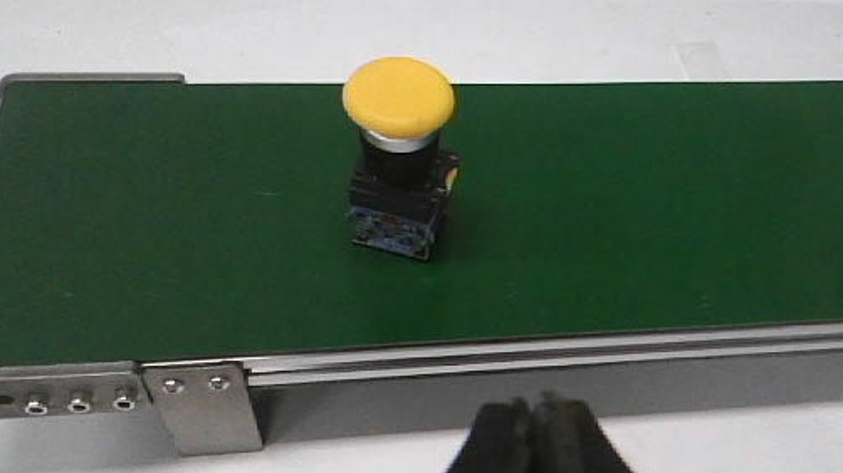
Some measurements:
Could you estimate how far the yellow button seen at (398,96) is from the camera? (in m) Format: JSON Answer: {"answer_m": 0.283}
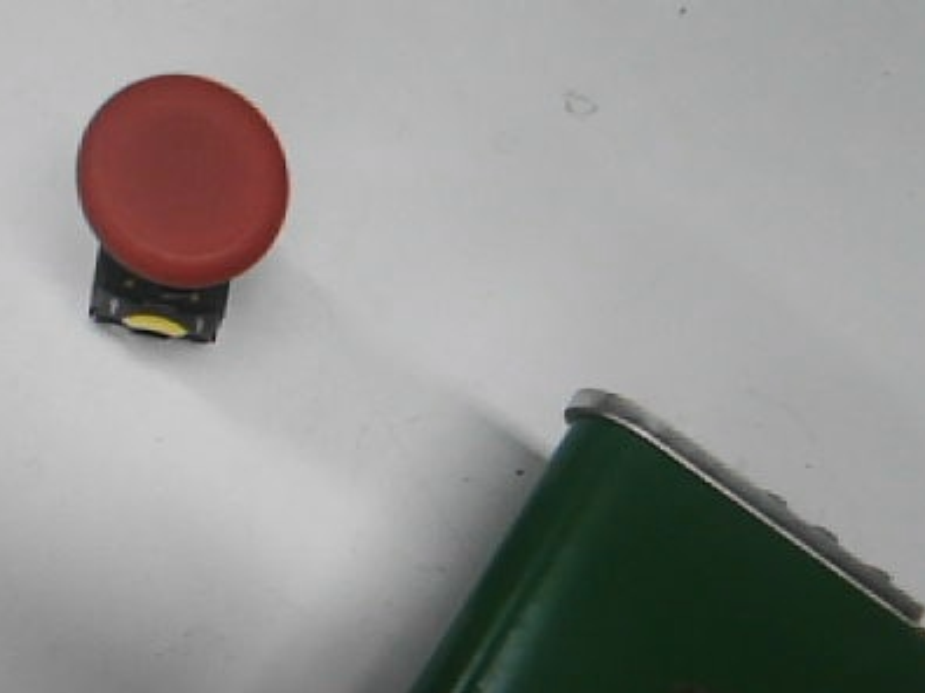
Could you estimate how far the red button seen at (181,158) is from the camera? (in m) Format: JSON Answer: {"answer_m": 0.209}
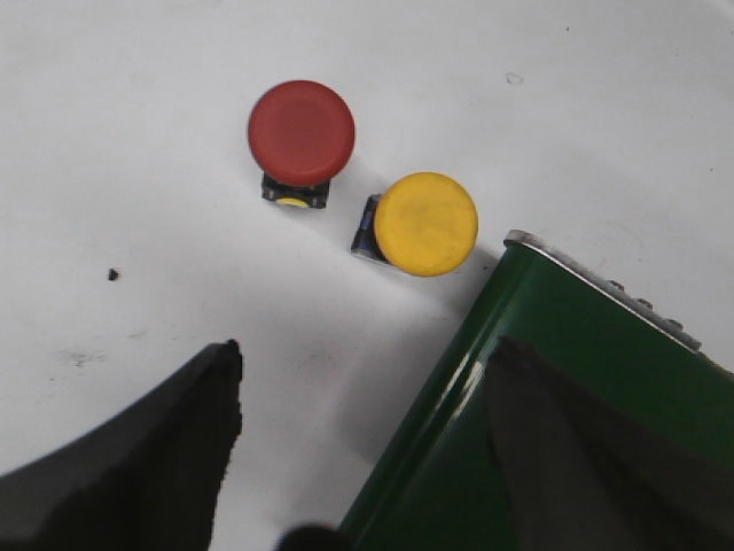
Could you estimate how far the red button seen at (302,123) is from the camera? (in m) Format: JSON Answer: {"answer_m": 0.201}
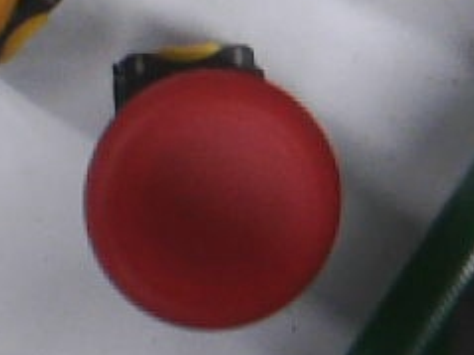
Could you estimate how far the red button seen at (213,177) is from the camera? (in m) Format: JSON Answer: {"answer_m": 0.143}
